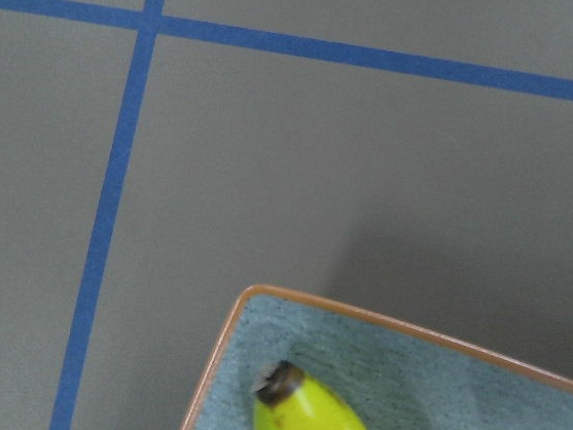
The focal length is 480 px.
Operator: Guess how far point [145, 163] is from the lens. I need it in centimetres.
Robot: Maybe 23.9 cm.
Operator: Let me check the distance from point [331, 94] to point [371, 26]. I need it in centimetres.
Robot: Just about 4.0 cm.
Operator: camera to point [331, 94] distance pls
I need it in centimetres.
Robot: Roughly 23.6 cm from the viewpoint.
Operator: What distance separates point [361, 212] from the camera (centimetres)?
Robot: Roughly 23.2 cm.
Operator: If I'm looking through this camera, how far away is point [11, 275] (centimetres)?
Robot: Estimated at 23.9 cm.
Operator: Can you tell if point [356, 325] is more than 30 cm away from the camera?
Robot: No.
